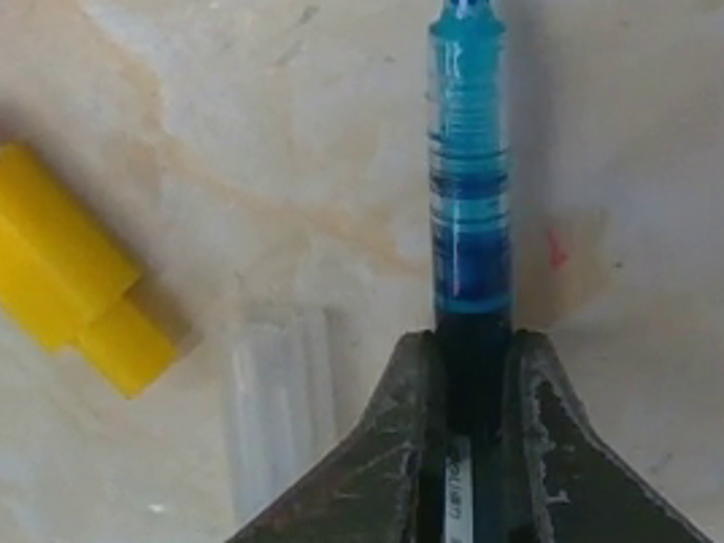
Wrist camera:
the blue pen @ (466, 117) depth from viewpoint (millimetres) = 134
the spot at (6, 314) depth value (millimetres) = 155
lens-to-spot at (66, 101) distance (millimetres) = 154
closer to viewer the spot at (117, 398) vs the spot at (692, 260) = spot at (692, 260)
